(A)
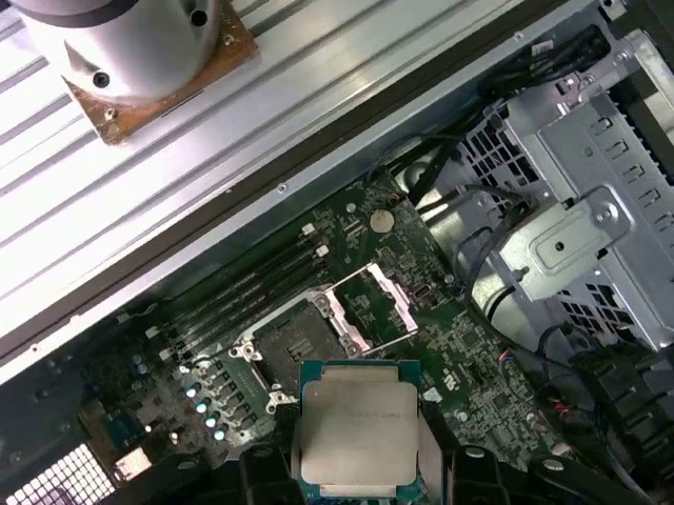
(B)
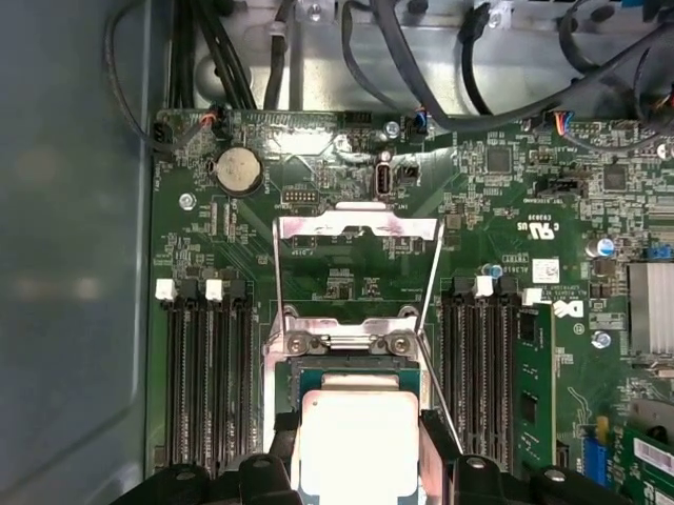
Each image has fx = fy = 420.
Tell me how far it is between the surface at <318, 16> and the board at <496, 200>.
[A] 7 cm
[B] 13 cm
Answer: [B] 13 cm
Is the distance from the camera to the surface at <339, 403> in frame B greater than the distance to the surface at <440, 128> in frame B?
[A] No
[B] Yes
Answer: [A] No
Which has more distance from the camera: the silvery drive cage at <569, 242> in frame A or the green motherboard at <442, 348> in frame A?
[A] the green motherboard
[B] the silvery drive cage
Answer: [A] the green motherboard
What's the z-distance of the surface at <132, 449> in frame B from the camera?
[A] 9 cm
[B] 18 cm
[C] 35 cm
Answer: [B] 18 cm
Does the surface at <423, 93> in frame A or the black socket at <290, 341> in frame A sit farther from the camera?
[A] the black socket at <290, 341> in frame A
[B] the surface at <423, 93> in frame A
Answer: [A] the black socket at <290, 341> in frame A
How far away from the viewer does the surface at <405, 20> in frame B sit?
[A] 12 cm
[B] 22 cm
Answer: [B] 22 cm
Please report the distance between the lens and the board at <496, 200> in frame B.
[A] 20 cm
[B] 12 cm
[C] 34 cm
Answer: [A] 20 cm
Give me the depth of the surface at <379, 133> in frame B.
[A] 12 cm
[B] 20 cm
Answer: [B] 20 cm
